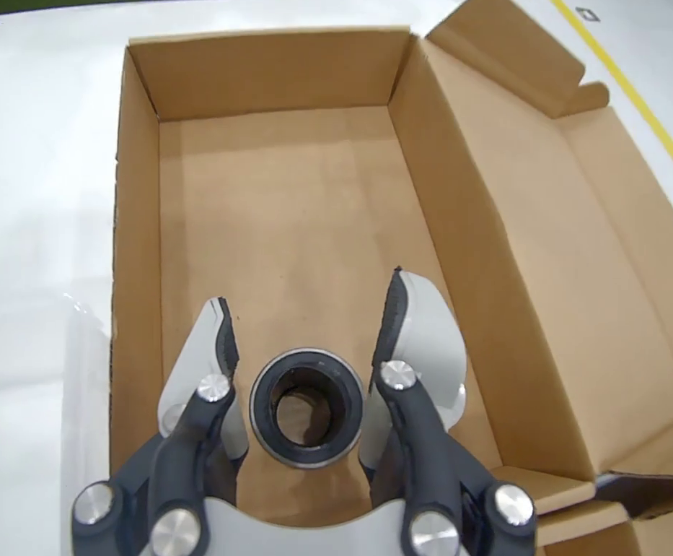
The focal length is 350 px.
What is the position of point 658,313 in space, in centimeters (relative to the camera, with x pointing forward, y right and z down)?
(29.4, 27.9, 3.0)

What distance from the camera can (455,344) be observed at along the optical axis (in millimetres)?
100

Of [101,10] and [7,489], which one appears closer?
[7,489]

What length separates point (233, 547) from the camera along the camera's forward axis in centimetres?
5.3

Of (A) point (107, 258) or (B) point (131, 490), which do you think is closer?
(B) point (131, 490)

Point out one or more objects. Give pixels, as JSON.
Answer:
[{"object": "black ring", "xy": [265, 406]}]

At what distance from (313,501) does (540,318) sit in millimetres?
162

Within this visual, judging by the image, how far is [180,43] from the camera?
0.240m

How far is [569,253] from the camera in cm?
23.4

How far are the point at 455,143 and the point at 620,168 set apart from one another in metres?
0.231

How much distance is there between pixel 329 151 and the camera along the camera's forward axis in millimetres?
295

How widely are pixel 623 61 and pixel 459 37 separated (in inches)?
80.75

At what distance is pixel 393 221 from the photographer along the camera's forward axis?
27.6cm

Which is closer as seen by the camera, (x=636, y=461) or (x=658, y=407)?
(x=636, y=461)

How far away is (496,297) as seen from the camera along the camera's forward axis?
0.693ft

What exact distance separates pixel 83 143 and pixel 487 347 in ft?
1.150

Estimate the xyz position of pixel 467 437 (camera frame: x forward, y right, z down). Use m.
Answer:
(0.216, 0.082, 0.102)

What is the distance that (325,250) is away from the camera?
0.844 ft
